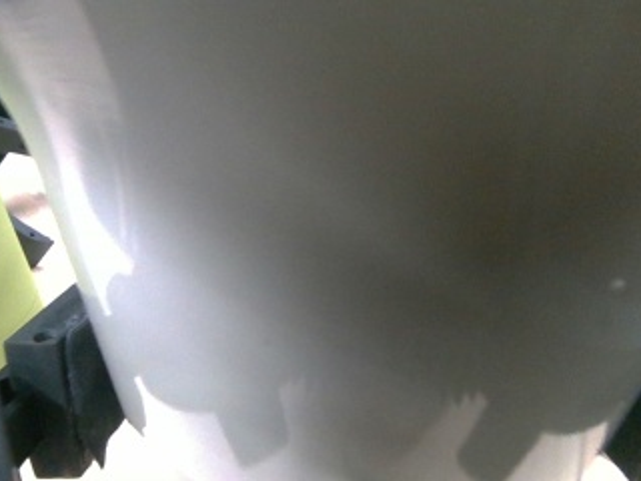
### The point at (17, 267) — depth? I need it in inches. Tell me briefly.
About 6.4 inches.

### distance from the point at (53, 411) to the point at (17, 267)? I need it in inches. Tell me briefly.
~4.9 inches

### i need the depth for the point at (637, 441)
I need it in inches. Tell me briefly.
About 2.8 inches from the camera.

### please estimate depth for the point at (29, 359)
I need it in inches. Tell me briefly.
Maybe 2.4 inches.

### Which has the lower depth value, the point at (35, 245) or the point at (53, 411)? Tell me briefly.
It's the point at (53, 411).

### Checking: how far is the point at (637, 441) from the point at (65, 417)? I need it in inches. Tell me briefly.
approx 3.6 inches

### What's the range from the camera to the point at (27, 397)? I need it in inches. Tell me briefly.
2.5 inches or so.

